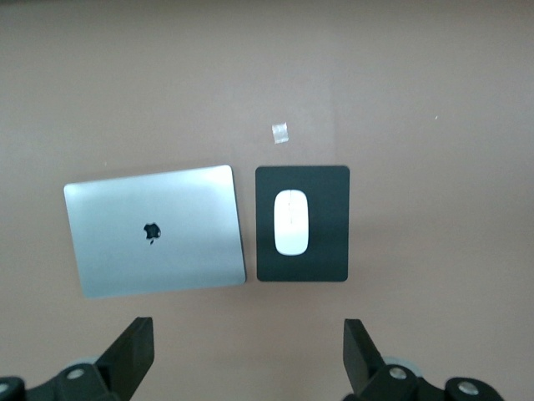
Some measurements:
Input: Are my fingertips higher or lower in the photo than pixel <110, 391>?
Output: higher
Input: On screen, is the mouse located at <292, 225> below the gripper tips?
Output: no
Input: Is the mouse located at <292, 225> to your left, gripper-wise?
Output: no
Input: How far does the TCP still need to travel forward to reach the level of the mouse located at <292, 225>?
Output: approximately 400mm
